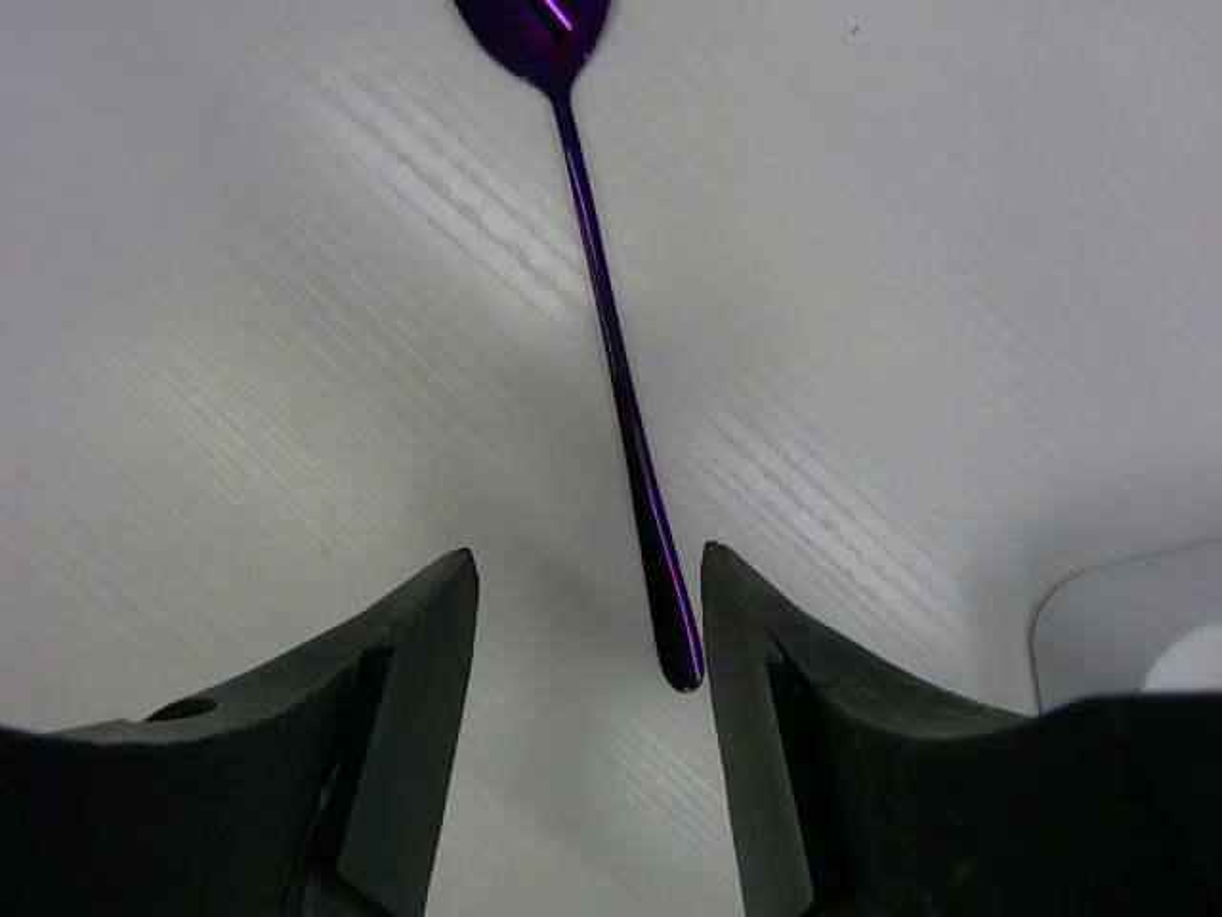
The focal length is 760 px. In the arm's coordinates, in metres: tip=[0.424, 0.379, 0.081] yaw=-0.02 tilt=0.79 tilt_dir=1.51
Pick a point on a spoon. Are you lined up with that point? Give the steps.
Spoon: pixel (541, 39)
Where the gripper would land if lowered straight down: (586, 523)
Error right in the image ≈ -0.010 m
Error up in the image ≈ 0.116 m
Image right, in the arm's axes = (cos(yaw), sin(yaw)) = (cos(-0.02), sin(-0.02)) = (1.000, -0.020)
Image up, in the arm's axes = (-sin(yaw), cos(yaw)) = (0.020, 1.000)
Move = error right × image right + error up × image up = -0.010 × (1.000, -0.020) + 0.116 × (0.020, 1.000) = (-0.008, 0.116) m
New position = tip + move = (0.424, 0.379) + (-0.008, 0.116) = (0.416, 0.495) m
Length of the move = √((-0.008)² + 0.116²) = 0.116 m
Lined up (within 0.02 m)? 0.116 ≥ 0.02, so no
